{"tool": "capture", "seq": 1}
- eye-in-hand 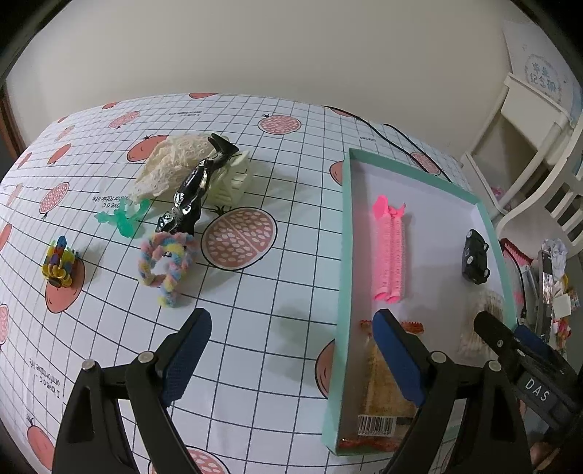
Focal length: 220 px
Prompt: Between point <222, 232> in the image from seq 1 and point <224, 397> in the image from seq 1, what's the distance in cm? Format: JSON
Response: {"result_cm": 14.0}

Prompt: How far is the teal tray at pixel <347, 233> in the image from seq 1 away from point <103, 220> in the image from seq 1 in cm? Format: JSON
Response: {"result_cm": 24.5}

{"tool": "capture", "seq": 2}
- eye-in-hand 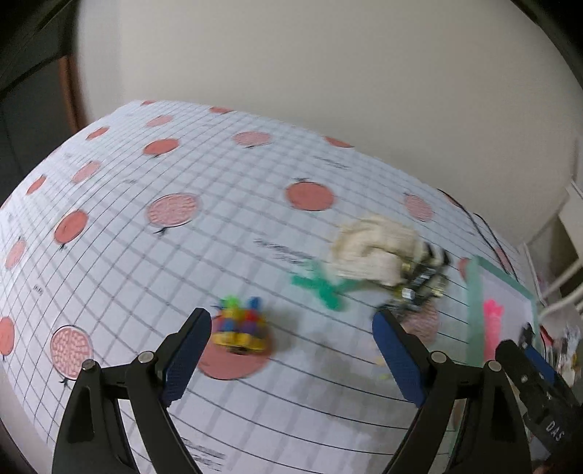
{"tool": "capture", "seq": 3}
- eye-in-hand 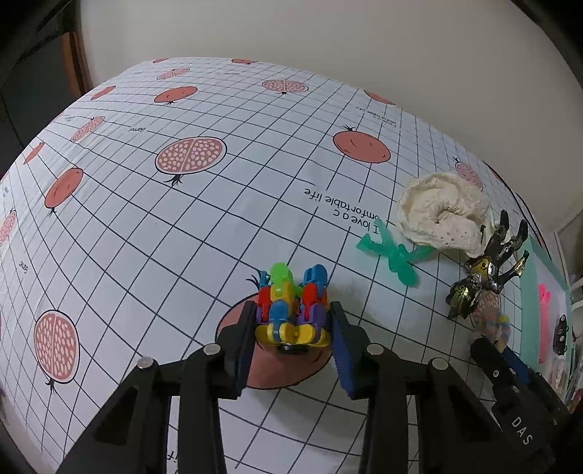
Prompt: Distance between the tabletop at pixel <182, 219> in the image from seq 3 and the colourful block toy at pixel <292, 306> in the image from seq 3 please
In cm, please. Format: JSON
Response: {"result_cm": 11.0}

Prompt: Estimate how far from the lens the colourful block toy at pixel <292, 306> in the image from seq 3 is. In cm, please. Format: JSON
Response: {"result_cm": 9.9}

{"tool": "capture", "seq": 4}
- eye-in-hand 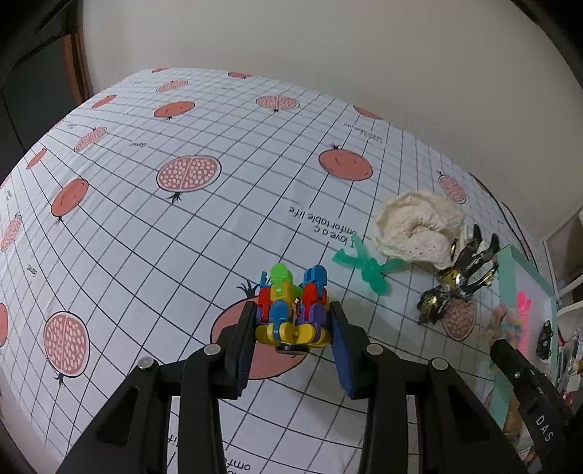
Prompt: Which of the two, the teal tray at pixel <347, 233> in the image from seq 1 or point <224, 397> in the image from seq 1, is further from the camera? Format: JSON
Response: {"result": "teal tray at pixel <347, 233> in the image from seq 1"}

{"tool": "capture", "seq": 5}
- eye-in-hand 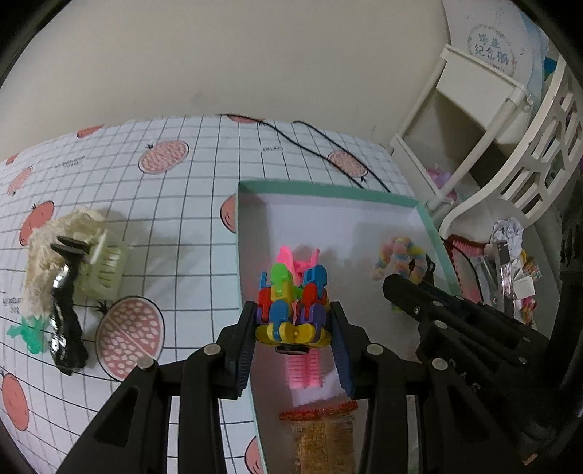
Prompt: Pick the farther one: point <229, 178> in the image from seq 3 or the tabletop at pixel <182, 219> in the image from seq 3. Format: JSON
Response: {"result": "point <229, 178> in the image from seq 3"}

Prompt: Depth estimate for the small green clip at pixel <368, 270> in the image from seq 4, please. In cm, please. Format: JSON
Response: {"result_cm": 17.6}

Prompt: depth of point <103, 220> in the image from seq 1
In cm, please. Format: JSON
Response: {"result_cm": 17.1}

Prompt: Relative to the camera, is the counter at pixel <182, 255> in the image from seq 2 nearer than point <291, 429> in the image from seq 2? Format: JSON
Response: {"result": false}

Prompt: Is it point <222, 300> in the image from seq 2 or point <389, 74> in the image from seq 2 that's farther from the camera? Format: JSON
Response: {"result": "point <389, 74> in the image from seq 2"}

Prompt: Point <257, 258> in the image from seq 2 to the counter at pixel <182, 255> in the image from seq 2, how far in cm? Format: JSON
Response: {"result_cm": 8.2}

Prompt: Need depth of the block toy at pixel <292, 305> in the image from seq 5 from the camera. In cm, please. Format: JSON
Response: {"result_cm": 10.4}

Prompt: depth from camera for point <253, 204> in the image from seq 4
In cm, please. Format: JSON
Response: {"result_cm": 20.4}

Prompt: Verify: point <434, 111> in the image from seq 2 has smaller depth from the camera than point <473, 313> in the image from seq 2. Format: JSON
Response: {"result": false}

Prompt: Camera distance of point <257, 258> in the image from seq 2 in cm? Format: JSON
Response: {"result_cm": 23.4}

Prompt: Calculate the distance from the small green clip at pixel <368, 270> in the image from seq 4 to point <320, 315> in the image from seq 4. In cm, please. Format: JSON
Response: {"result_cm": 9.1}

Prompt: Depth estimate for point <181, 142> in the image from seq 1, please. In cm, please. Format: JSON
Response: {"result_cm": 18.0}

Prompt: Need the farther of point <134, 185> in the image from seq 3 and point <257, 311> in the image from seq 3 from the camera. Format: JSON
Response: {"result": "point <134, 185> in the image from seq 3"}

